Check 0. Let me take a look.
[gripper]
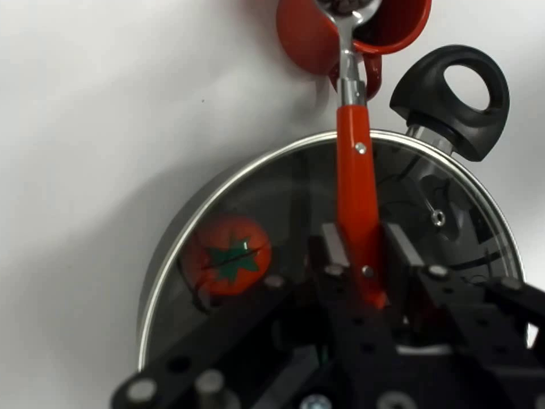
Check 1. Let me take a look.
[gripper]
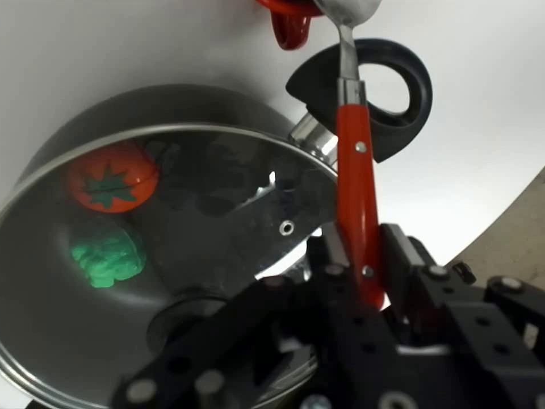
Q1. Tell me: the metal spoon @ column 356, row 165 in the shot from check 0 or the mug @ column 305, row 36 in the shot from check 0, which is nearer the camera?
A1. the metal spoon

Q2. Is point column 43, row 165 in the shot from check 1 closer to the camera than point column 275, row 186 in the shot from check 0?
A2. yes

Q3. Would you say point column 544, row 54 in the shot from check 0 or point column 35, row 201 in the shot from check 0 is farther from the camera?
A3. point column 544, row 54 in the shot from check 0

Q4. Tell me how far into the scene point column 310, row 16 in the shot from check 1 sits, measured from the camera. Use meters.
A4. 0.220 m

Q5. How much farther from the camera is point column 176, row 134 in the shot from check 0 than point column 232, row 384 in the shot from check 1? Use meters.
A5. 0.214 m

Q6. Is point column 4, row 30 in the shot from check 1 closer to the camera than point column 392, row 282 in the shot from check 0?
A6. no

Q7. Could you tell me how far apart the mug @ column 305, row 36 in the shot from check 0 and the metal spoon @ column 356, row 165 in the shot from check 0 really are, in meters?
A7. 0.156 m

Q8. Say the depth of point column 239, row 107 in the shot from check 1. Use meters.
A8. 0.268 m

